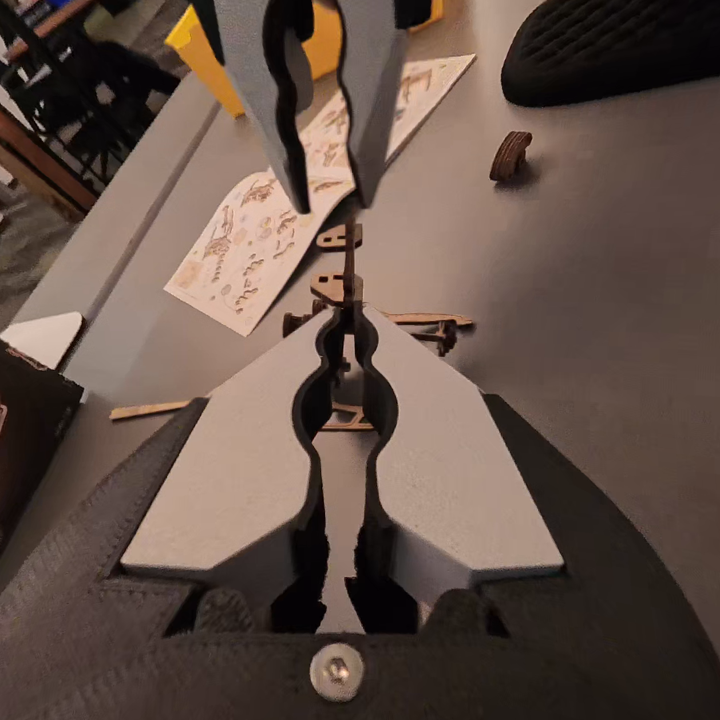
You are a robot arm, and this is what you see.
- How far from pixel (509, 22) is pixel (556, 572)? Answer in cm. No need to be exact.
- 46 cm
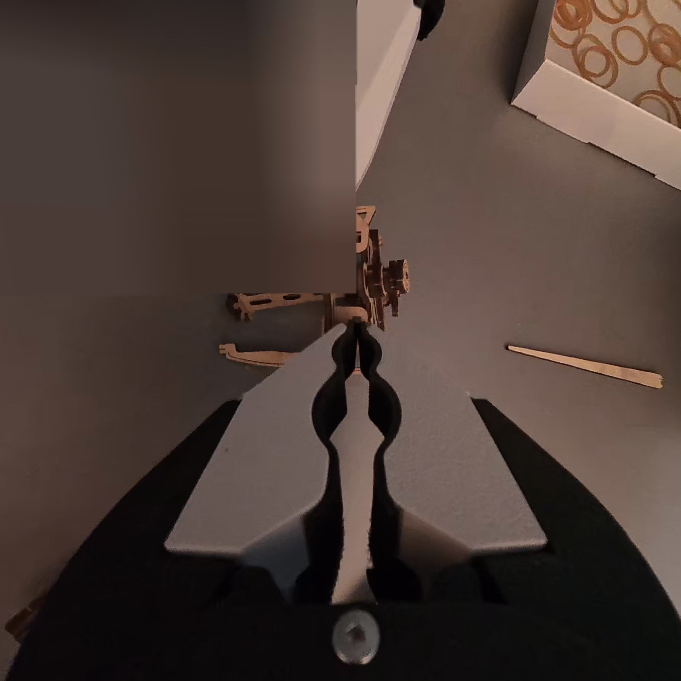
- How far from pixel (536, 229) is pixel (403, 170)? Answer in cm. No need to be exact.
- 9 cm
